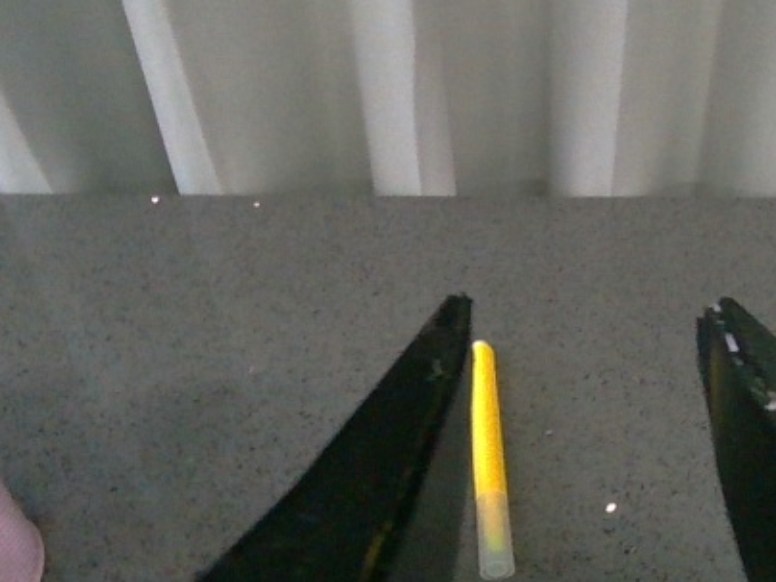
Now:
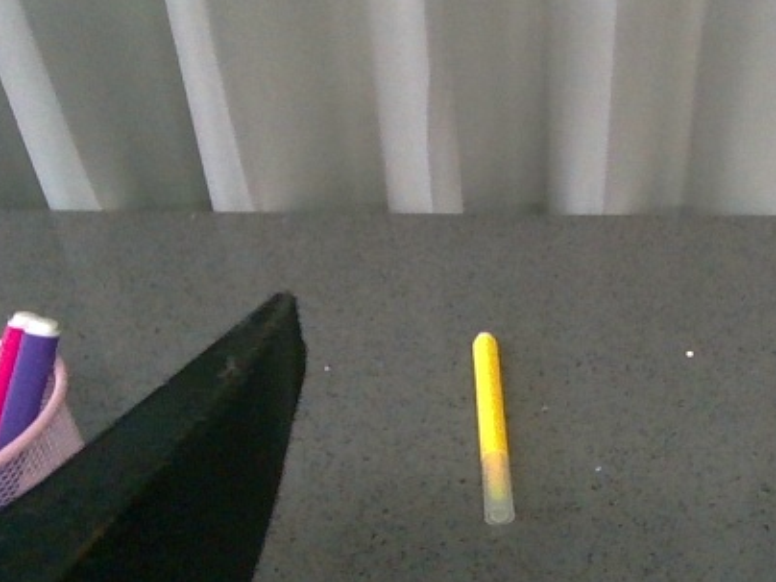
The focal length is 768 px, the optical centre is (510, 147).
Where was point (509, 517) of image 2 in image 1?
[509, 571]
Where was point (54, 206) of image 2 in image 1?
[1, 189]
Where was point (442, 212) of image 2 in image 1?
[432, 194]
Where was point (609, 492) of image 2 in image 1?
[625, 537]
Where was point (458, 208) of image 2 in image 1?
[449, 189]
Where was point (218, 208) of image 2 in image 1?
[182, 190]
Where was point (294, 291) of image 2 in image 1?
[267, 289]
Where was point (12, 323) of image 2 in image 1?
out of view
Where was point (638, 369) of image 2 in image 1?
[655, 383]
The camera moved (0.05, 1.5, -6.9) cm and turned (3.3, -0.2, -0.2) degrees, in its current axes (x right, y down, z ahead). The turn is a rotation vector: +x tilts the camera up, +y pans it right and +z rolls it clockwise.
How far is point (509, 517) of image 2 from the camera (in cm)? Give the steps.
Same point in image 1: (509, 571)
Lens distortion: small
Without the rotation = (509, 571) rotated by (-3.3, 0.2, 0.2) degrees = (510, 631)
Disparity in y = 631 - 517 = 114 px
Pixels from centre = 631 - 147 = 484 px
Depth = (focal length × move down - pixels from centre × move ahead) / disparity = (768 × 1.5 - 484 × (-6.9)) / 114 = (1152 - (-3339.6)) / 114 = 4491.6 / 114 = 39.4 cm
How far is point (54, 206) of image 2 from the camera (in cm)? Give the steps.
Same point in image 1: (1, 189)
Lens distortion: small
Without the rotation = (1, 189) rotated by (-3.3, 0.2, 0.2) degrees = (2, 232)
Disparity in x = 2 - 54 = -52 px
Pixels from centre = 2 - 510 = -508 px
Depth = (focal length × move right - pixels from centre × move ahead) / disparity = (768 × 0.05 - (-508) × (-6.9)) / (-52) = (38.4 - 3505.2) / (-52) = -3466.8 / (-52) = 66.7 cm
